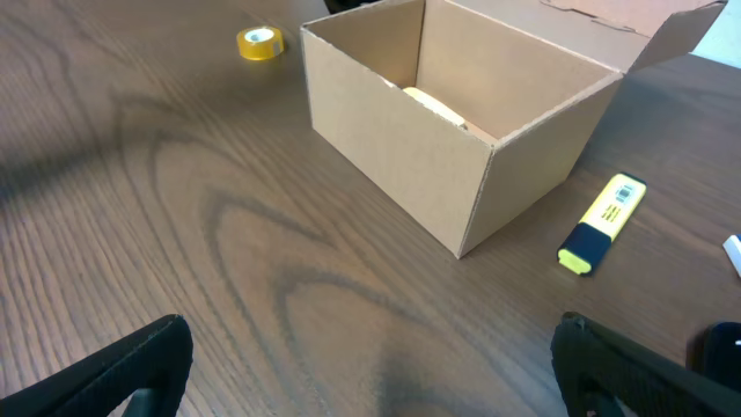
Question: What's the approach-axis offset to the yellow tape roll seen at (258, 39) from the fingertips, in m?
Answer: Looks like 0.422 metres.

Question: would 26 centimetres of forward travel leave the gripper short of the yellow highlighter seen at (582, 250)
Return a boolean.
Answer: False

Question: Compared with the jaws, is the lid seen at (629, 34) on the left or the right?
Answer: That's right.

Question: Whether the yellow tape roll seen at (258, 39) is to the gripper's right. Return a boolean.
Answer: False

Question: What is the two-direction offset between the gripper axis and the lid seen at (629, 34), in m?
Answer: The sideways and vertical offset from the gripper's axis to the lid seen at (629, 34) is 0.217 metres to the right and 0.073 metres up.

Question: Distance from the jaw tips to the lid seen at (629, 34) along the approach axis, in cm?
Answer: Roughly 27.2 centimetres.

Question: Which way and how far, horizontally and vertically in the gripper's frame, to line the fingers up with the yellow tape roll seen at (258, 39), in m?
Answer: The alignment correction needed for the yellow tape roll seen at (258, 39) in the gripper frame is 0.134 metres to the left and 0.067 metres up.

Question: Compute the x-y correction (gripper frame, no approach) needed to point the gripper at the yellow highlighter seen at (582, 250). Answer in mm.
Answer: It's 145 millimetres to the right and 61 millimetres down.

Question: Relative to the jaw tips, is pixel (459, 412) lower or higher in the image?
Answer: Pixel (459, 412) is lower in the image.

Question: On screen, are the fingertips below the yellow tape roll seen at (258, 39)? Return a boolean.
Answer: True.

